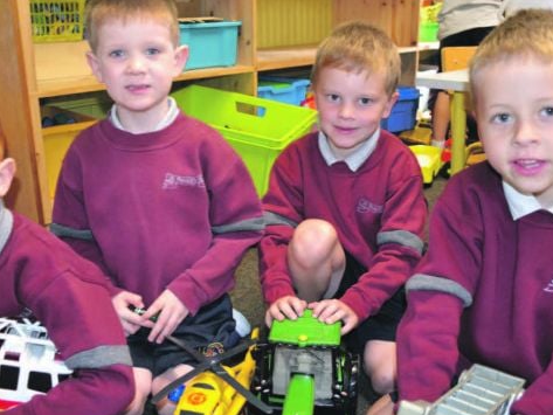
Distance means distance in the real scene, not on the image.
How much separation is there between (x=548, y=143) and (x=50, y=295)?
0.75 m

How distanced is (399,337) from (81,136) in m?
0.72

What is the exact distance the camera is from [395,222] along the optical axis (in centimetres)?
131

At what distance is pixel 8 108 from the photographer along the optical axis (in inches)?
68.2

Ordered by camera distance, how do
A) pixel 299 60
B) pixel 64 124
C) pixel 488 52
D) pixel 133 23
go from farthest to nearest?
pixel 299 60 → pixel 64 124 → pixel 133 23 → pixel 488 52

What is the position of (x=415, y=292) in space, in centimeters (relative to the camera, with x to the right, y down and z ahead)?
(21, 13, 99)

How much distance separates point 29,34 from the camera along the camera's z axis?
1675 mm

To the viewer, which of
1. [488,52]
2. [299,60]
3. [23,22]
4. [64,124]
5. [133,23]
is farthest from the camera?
[299,60]

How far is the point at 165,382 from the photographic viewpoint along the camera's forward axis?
115cm

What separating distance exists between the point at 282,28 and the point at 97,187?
7.50 feet

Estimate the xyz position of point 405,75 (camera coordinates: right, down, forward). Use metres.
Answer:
(0.66, -0.68, 3.36)

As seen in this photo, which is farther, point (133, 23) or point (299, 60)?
point (299, 60)

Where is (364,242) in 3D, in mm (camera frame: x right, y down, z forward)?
(188, 75, 1392)

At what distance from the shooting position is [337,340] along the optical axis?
106 centimetres

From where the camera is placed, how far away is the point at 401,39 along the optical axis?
3275 millimetres

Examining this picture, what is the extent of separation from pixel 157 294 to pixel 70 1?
4.94 feet

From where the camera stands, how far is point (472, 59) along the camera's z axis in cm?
99

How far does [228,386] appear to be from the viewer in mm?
1016

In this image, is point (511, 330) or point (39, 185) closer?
point (511, 330)

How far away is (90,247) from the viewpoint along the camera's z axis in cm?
125

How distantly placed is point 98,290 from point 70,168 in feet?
1.14

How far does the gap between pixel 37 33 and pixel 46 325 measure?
163 cm

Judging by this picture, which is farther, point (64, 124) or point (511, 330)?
point (64, 124)
